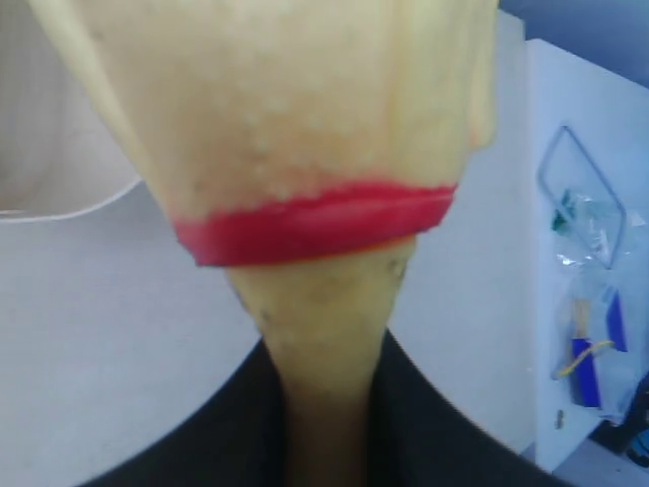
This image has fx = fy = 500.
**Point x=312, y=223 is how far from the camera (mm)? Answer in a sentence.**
The estimated depth of point x=312, y=223 from the camera is 77 mm.

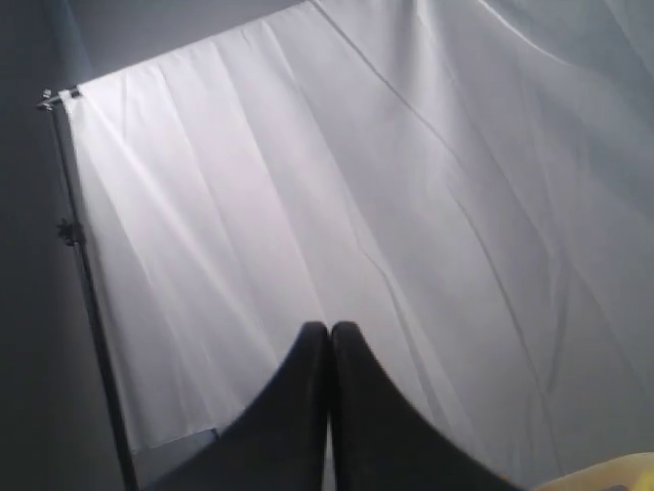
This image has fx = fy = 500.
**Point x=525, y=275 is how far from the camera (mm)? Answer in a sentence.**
The estimated depth of point x=525, y=275 from the camera is 818 mm.

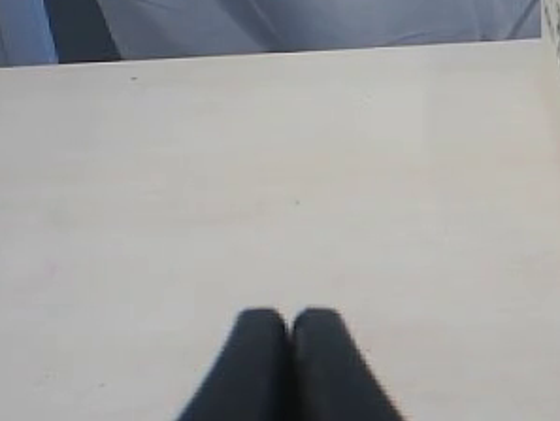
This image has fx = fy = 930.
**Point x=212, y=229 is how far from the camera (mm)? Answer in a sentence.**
The estimated depth of point x=212, y=229 from the camera is 505 mm.

